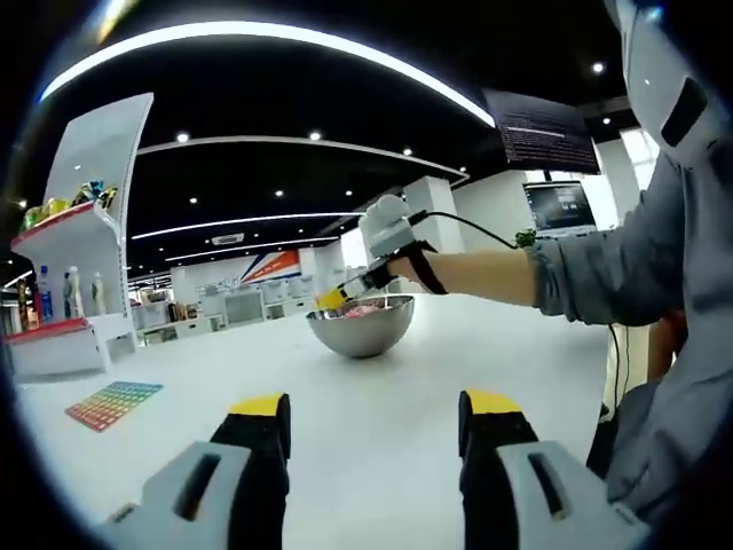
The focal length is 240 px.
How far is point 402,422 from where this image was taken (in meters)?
0.208

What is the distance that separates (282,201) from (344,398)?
16.828 ft

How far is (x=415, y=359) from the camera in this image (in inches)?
14.51

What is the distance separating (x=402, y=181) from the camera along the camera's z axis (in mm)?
4889

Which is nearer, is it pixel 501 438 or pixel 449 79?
pixel 501 438

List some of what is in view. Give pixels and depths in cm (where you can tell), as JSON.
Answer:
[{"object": "white table", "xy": [378, 424], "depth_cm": 21.0}, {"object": "coloured card", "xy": [112, 403]}]

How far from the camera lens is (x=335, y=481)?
133mm

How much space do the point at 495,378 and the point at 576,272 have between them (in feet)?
0.538

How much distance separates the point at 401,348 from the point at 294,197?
492.2 centimetres

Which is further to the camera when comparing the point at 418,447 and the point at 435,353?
the point at 435,353

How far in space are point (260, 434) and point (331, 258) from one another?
6390 mm

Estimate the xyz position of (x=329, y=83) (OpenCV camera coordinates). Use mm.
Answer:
(-489, -2104, 1921)

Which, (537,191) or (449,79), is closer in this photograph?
(537,191)

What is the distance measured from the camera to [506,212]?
4.396 metres

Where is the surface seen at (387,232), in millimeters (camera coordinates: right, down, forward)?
(17, -63, 317)

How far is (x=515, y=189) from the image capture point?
412.6cm

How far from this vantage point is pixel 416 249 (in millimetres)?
319

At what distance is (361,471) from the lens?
0.144 metres
